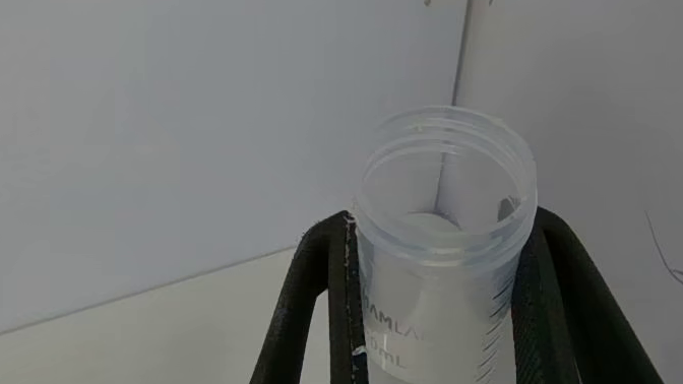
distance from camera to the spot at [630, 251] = 0.213m
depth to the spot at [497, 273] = 0.109m
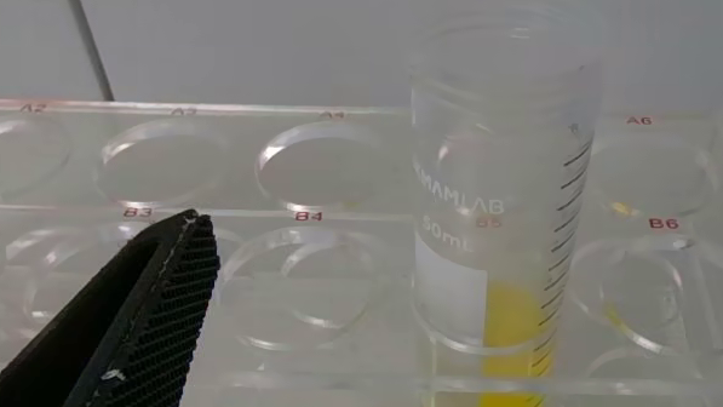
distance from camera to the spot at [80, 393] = 0.086m
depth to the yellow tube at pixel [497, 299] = 0.132m
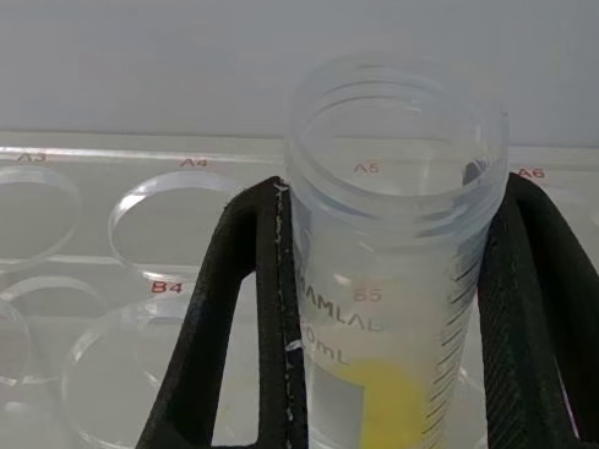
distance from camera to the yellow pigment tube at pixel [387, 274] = 0.125m
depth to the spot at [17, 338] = 0.210m
